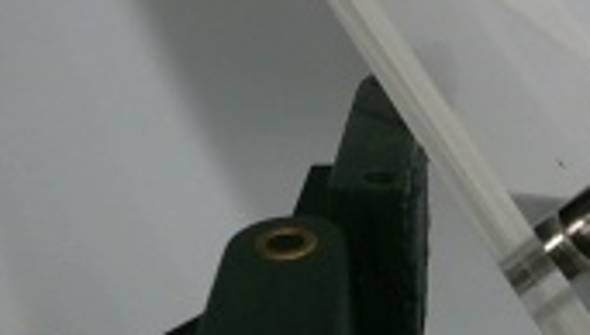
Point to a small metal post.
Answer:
[581,229]

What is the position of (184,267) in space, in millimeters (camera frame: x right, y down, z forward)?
(-30, 28, 232)

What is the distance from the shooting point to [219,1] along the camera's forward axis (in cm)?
27.9

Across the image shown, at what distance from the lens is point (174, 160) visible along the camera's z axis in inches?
9.73

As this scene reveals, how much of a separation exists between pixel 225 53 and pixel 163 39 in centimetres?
2.1

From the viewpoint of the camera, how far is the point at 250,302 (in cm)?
6.6

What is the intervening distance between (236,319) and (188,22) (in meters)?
0.220

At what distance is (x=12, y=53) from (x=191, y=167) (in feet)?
0.224

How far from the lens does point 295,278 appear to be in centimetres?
6.8

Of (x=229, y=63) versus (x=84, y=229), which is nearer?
(x=84, y=229)

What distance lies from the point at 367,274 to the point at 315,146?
178 millimetres

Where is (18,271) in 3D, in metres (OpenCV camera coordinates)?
(-0.072, 0.027, 0.228)

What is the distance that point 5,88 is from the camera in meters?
0.253

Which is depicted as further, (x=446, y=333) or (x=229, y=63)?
(x=229, y=63)

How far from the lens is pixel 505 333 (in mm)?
234

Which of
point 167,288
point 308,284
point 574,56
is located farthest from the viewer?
point 574,56

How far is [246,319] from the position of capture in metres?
0.064

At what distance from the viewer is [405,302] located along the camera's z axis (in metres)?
0.080
